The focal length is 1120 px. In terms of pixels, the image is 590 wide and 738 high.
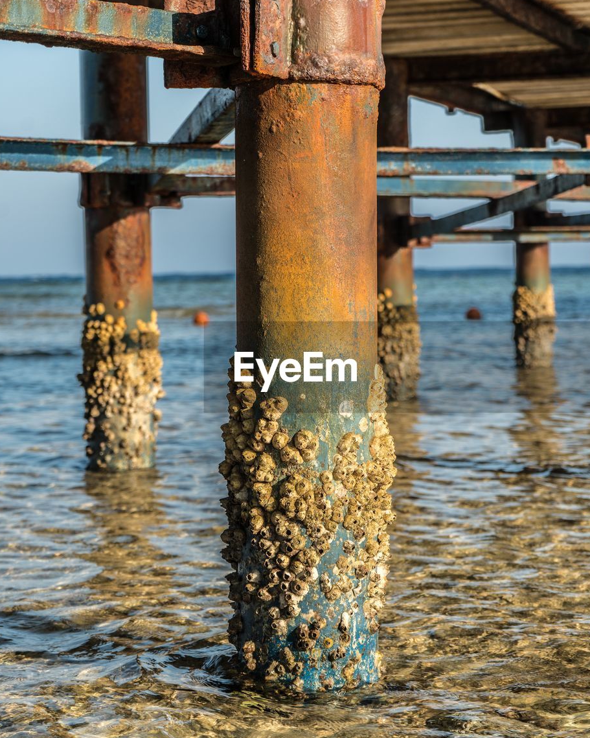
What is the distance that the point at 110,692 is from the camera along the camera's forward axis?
430 centimetres

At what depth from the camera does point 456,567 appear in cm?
620

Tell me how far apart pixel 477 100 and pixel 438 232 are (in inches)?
144

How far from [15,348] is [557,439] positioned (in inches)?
816

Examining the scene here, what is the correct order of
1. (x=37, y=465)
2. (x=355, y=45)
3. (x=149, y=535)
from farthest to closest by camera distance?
(x=37, y=465) → (x=149, y=535) → (x=355, y=45)

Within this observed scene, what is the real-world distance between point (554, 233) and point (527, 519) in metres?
9.62

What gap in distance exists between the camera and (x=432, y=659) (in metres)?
4.69

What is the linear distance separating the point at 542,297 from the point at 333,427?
45.9ft

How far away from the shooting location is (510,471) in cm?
916

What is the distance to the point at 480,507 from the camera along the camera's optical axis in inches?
306

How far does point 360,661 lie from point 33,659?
5.01ft

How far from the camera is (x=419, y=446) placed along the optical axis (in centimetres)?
1052

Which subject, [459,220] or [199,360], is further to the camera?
[199,360]

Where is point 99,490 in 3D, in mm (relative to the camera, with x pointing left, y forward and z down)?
(1482, 8513, 923)

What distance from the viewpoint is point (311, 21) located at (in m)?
3.81

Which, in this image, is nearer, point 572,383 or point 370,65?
point 370,65

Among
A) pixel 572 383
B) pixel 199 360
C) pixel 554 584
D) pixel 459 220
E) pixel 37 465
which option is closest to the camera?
pixel 554 584

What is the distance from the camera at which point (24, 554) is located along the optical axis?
6659mm

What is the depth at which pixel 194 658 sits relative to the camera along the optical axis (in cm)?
472

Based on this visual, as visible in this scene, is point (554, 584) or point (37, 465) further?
point (37, 465)

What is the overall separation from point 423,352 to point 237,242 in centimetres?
2085

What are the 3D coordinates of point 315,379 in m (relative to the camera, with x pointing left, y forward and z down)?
(-0.07, 3.90, 0.04)

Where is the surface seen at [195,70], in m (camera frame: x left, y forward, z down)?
(0.35, 4.00, -1.06)
